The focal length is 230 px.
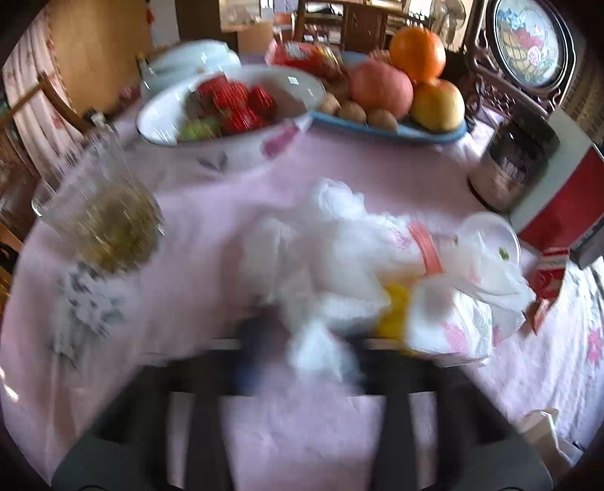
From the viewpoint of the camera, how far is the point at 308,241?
11.5cm

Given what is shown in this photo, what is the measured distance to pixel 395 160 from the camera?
20.2 cm

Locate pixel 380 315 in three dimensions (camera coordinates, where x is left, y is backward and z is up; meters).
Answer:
(-0.034, -0.093, -0.032)

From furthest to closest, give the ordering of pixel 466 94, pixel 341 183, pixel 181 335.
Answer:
pixel 466 94 > pixel 341 183 > pixel 181 335

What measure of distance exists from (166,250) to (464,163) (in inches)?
12.27

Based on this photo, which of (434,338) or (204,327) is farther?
(204,327)

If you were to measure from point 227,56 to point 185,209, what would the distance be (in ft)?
0.67

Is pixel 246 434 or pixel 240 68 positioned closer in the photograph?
pixel 246 434

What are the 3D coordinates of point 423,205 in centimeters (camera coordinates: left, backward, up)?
(-10.1, -17.4, 3.1)

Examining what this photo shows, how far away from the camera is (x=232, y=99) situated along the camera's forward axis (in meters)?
0.17

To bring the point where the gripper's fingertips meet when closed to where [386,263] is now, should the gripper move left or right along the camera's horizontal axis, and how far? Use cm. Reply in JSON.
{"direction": "right", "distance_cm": 3.6}

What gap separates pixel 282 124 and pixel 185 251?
0.10 metres

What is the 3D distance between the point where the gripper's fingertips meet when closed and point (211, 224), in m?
0.08

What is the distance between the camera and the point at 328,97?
209 mm

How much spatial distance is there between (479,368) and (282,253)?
6.07 inches

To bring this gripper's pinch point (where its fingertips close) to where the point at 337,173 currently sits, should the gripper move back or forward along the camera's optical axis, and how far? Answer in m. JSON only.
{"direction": "forward", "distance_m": 0.055}

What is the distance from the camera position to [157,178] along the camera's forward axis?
0.584 feet

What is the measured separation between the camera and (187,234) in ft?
0.49

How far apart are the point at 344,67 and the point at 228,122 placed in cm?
21.7

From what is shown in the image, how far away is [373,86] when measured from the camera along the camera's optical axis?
0.20m

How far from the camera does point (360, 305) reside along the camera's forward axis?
0.09m

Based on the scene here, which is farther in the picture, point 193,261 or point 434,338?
point 193,261

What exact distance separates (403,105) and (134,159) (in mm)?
296

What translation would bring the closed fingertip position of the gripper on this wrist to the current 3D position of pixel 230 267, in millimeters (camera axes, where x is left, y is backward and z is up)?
(44, -7, 19)

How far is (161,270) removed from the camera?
13.4 centimetres

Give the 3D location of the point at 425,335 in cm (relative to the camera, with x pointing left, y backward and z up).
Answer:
(-4.9, -7.8, -3.7)

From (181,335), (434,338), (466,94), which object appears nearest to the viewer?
(434,338)
